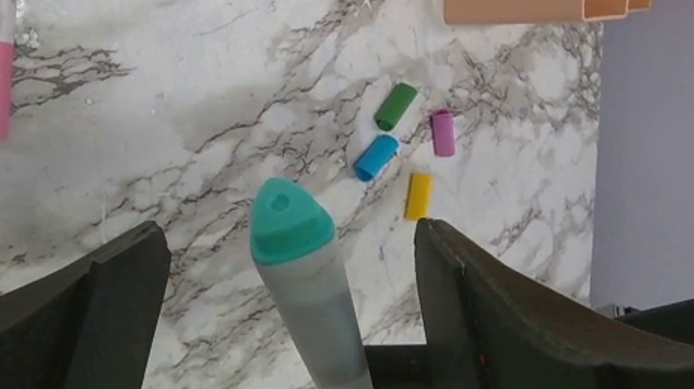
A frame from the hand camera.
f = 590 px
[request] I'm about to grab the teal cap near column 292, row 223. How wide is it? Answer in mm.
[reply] About 12 millimeters.
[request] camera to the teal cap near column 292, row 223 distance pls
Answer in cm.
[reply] Looks like 8.3 centimeters.
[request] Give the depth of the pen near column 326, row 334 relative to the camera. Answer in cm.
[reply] Its depth is about 10.9 centimeters.
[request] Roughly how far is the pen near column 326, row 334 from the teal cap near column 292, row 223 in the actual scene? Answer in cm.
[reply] The distance is about 3.5 centimeters.
